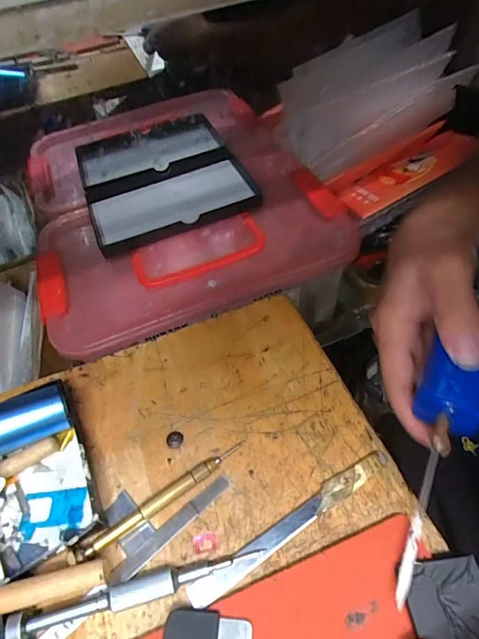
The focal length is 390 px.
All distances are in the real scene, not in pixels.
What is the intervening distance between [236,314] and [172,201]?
0.19 m

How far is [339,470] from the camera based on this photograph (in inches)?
9.04

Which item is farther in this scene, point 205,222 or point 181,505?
point 205,222

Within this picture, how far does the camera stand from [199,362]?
0.922 feet

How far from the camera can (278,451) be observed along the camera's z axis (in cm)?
24.0

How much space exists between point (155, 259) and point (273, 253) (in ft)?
0.39

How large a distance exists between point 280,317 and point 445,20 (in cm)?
42.7

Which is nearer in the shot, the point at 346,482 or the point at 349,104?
the point at 346,482

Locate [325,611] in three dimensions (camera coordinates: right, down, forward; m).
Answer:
(0.041, 0.140, 0.186)

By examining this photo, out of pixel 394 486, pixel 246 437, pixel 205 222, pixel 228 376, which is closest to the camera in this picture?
pixel 394 486

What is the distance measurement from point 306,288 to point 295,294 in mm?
13

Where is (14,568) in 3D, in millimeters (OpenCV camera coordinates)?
(-121, 134, 209)

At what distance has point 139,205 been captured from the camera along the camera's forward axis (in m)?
0.42

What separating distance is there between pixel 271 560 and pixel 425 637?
2.96 inches

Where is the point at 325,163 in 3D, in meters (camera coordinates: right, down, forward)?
(0.104, -0.187, 0.466)

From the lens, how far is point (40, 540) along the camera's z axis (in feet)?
0.71

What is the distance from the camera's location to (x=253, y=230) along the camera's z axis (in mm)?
404

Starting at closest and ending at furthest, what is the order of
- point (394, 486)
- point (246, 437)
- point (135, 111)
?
point (394, 486) → point (246, 437) → point (135, 111)

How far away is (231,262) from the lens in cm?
38.3

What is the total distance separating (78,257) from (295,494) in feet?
1.04

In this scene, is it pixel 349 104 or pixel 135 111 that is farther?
pixel 135 111

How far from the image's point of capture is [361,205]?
450mm

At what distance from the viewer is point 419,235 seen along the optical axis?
26.6 centimetres
